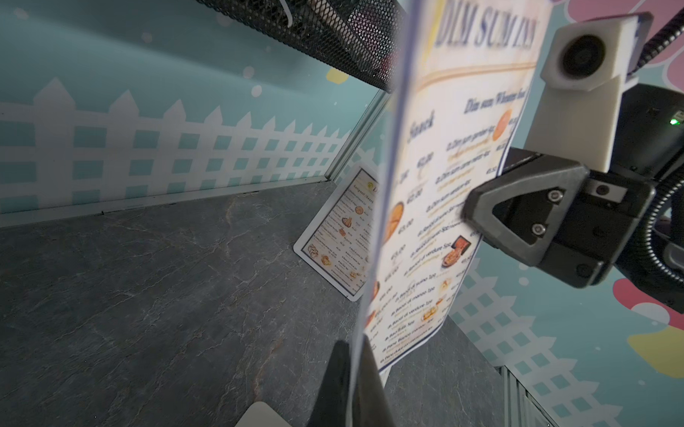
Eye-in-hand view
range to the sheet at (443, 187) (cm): 10.1
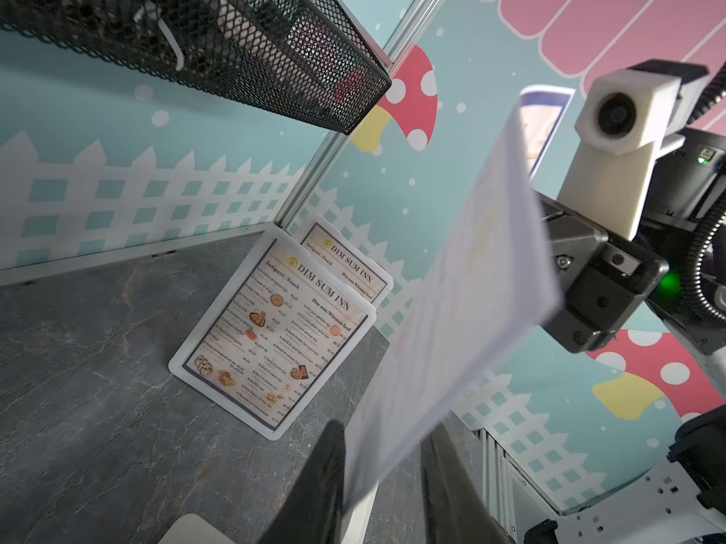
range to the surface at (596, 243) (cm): 16.4
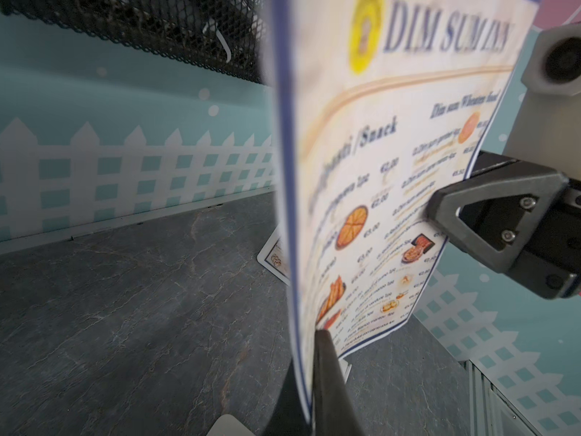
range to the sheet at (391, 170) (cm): 8.8
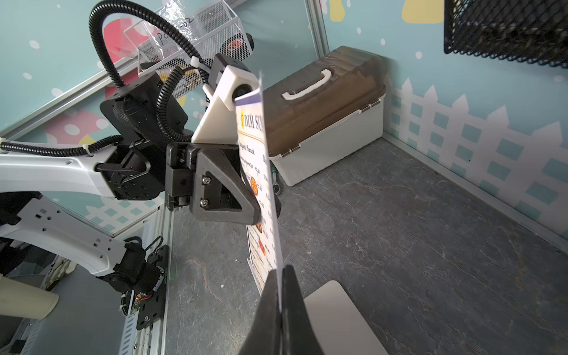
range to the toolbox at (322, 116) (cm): 47.8
